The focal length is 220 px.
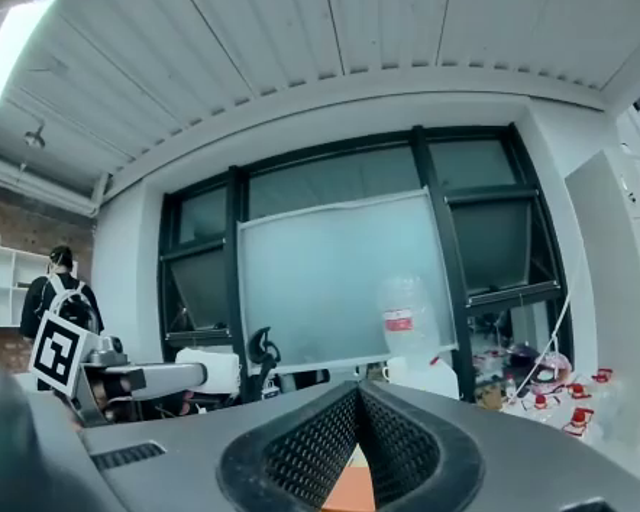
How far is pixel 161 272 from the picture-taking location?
2.03m

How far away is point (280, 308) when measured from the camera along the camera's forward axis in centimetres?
166.9

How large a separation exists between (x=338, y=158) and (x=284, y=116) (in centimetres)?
57.1

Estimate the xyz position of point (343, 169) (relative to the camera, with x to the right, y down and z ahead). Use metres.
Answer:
(0.190, -0.752, 1.852)

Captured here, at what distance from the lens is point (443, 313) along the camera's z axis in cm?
134.6

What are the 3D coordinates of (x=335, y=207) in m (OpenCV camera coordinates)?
(0.111, -0.377, 1.694)

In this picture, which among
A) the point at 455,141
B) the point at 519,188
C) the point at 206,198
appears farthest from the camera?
the point at 206,198

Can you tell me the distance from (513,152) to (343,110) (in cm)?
154.2

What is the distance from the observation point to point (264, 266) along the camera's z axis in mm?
1765

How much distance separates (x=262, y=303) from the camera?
171.5 centimetres

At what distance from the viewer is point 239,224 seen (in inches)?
74.10

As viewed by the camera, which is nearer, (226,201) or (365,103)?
(365,103)

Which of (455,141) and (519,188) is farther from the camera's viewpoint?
(455,141)

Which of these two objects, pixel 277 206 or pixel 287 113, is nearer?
pixel 287 113

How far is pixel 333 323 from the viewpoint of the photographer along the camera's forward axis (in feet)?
5.07

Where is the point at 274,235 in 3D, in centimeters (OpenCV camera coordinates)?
(-36.8, -16.9, 179.0)

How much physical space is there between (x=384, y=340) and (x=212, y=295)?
1.58 m

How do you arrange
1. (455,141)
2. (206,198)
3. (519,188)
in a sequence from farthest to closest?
1. (206,198)
2. (455,141)
3. (519,188)

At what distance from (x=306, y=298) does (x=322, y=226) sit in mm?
562

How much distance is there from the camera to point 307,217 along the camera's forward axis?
174.0 cm

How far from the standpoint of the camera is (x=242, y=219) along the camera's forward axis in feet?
6.41

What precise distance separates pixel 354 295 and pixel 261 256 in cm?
80.6

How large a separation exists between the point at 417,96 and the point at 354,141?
0.62 m
